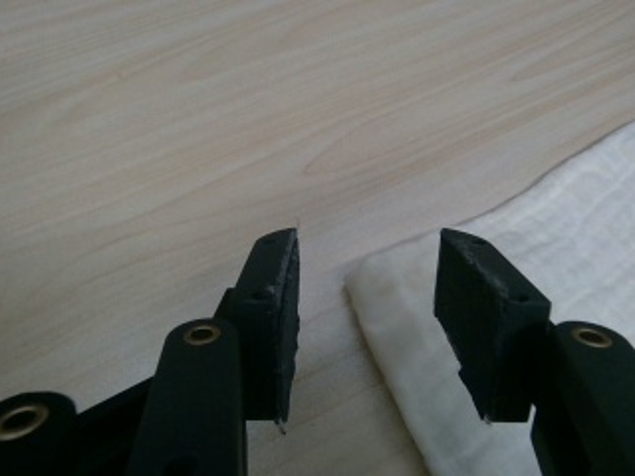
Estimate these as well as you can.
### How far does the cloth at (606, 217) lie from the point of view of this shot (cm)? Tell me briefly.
Maybe 15 centimeters.

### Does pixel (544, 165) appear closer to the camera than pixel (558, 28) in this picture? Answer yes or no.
yes

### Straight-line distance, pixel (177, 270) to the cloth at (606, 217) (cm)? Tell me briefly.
Looks like 15 centimeters.

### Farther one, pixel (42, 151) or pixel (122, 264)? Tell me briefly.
Pixel (42, 151), I'd say.

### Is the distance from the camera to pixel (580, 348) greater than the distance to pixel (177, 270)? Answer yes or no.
no

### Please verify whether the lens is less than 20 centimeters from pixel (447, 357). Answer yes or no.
yes

